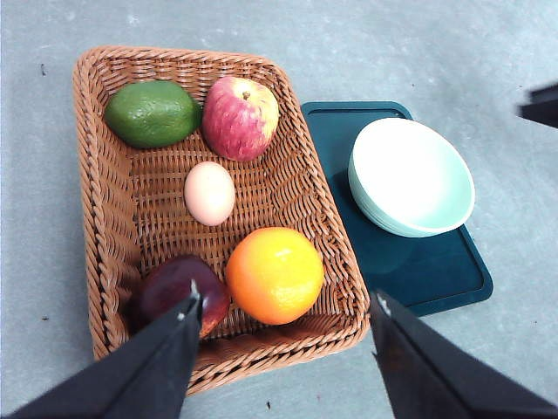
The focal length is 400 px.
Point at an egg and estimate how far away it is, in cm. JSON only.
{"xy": [207, 185], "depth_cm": 33.7}
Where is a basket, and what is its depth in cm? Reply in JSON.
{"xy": [138, 223], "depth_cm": 34.3}
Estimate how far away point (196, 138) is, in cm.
40.2
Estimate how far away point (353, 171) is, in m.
0.391
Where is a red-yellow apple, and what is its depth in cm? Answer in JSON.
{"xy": [241, 109], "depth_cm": 34.7}
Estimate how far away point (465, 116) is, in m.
0.578
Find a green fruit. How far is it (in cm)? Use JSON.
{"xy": [152, 113], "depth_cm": 34.0}
